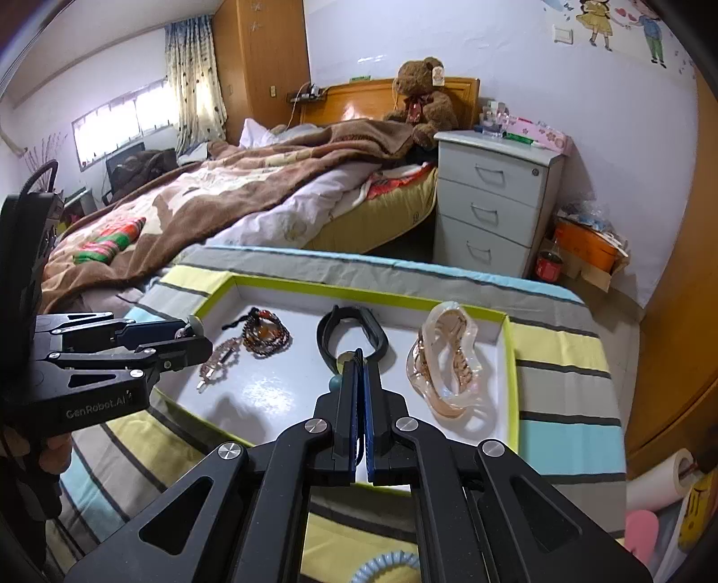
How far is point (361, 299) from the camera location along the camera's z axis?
0.247 meters

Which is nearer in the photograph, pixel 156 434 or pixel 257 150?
pixel 156 434

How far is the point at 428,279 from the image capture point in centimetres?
30.1

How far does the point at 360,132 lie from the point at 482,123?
0.494m

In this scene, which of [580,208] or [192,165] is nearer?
[580,208]

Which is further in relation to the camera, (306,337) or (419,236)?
(419,236)

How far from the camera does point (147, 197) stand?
1.182 metres

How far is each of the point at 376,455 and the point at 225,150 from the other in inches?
83.64

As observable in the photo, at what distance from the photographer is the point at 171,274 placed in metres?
0.363

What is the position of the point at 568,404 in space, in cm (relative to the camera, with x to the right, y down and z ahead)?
(17.5, 8.5, 16.7)

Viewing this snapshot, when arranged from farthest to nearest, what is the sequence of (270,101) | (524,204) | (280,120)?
(280,120) → (270,101) → (524,204)

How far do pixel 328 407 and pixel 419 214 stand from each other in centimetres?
94.7

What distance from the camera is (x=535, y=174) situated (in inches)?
24.40

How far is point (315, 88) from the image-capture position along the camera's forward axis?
5.076 ft

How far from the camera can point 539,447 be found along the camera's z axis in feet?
0.486

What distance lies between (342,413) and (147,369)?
10.9cm

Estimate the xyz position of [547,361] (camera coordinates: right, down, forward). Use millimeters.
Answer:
(173, 54, 203)

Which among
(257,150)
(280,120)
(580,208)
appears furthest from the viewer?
(280,120)

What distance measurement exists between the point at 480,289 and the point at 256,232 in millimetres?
482

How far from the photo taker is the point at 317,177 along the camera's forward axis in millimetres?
737

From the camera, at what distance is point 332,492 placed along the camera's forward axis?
146mm

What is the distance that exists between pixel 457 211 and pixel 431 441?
0.970m

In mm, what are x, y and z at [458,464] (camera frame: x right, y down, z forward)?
(28, 45, 63)
